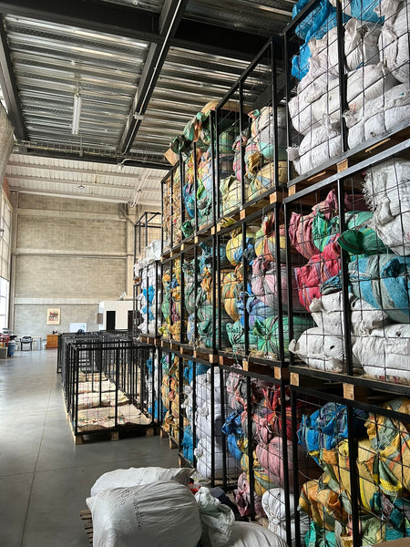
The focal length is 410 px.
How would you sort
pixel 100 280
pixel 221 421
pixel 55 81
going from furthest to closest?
pixel 100 280 > pixel 55 81 > pixel 221 421

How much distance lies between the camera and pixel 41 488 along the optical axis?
14.9ft

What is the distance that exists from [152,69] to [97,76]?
99 cm

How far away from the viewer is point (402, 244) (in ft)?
6.83

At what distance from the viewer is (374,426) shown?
2342 millimetres

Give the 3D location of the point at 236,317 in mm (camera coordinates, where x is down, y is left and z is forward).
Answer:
(446, -317, 4125)

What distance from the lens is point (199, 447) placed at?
15.1 ft

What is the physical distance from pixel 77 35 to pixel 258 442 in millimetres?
5195

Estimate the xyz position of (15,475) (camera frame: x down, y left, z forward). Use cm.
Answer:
(242, 228, 491)

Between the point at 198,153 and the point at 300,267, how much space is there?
8.45ft

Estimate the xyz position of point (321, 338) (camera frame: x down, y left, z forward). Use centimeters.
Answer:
(42, -75, 266)

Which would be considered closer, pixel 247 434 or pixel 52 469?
pixel 247 434

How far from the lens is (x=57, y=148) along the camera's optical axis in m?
8.21

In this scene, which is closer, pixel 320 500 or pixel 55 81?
pixel 320 500

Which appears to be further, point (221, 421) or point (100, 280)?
point (100, 280)

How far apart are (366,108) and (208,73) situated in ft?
13.7

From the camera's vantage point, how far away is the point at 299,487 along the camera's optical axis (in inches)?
117

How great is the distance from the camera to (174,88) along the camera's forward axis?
626 cm

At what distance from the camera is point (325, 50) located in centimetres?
276

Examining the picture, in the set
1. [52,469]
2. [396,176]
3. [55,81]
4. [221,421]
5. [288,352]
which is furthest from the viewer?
[55,81]

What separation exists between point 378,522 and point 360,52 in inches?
108

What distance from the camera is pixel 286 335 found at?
317 centimetres

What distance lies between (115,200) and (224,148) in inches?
812
